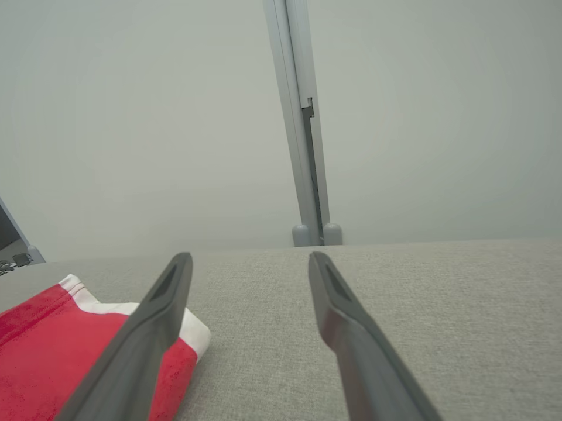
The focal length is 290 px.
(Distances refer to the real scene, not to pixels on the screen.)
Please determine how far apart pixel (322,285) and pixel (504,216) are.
about 63 cm
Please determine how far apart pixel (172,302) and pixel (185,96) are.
about 62 cm
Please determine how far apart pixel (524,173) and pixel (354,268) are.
about 45 cm
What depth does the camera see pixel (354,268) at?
about 29 cm
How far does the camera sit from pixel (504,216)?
about 58 cm
